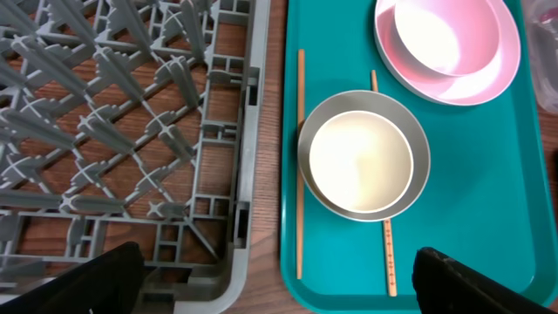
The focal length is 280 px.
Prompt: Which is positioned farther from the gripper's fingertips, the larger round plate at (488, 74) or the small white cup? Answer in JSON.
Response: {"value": "larger round plate"}

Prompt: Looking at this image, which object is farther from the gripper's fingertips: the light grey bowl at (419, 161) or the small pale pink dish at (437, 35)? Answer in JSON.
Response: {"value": "small pale pink dish"}

